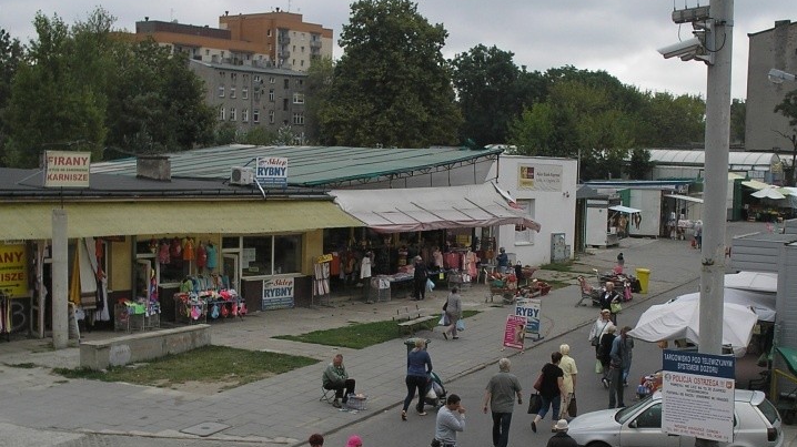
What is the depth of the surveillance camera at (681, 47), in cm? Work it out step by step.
Edge pixels: (662, 58), (703, 43)
Real size ≈ 33.0 cm
Size in the image = sqrt((703 - 662)^2 + (58 - 43)^2) = 44 px
Focal length ≈ 1090 px
Distance = focal length * real size / size in the image = 1090 * 33.0 / 44 = 817.5 cm
